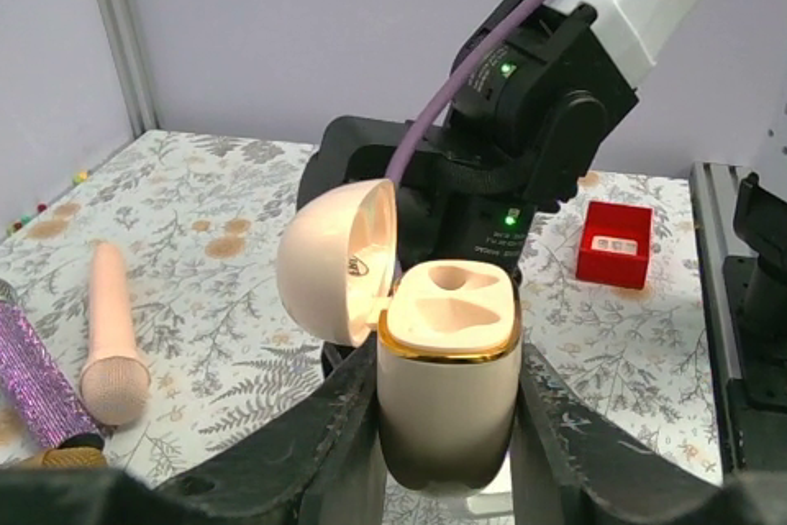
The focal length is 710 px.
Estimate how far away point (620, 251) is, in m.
0.698
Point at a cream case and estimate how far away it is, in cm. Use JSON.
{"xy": [441, 319], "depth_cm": 10.6}
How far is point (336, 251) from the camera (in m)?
0.103
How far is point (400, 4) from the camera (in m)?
0.821
